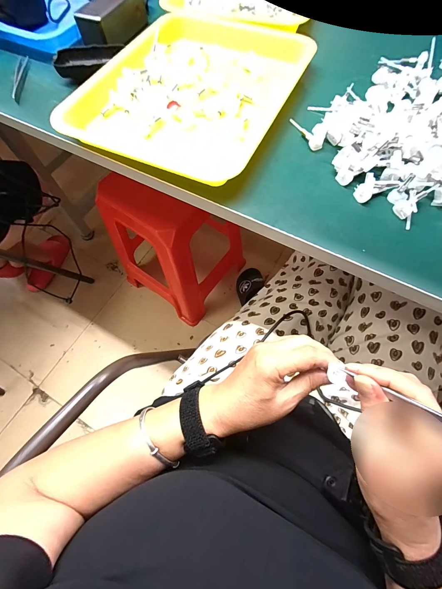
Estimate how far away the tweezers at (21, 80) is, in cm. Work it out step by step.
Edges: (27, 56), (14, 100)
Actual size across the view ≈ 7.2 cm
Size in pixels = √((27 − 14)² + (100 − 56)²) = 46 px
Focal length ≈ 270 px
Distance = focal length × actual size / size in pixels = 270 × 7.2 / 46 = 42.3 cm
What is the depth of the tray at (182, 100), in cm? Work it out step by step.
Edges: (55, 106), (245, 169)
Actual size across the view ≈ 28.2 cm
Size in pixels = √((245 − 55)² + (169 − 106)²) = 200 px
Distance = focal length × actual size / size in pixels = 270 × 28.2 / 200 = 38.1 cm
